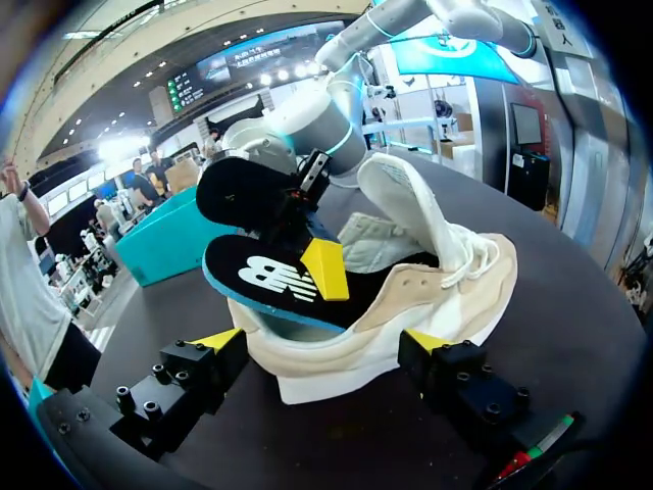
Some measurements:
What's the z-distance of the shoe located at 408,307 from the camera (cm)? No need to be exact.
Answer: 12 centimetres.
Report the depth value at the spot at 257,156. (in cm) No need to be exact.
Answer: 23 centimetres.
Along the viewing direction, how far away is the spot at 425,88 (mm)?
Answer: 2679 millimetres.
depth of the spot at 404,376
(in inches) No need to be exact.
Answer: 6 inches.
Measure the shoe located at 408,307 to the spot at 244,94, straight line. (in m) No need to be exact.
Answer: 7.04 metres.
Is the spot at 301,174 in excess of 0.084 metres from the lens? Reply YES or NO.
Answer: YES.
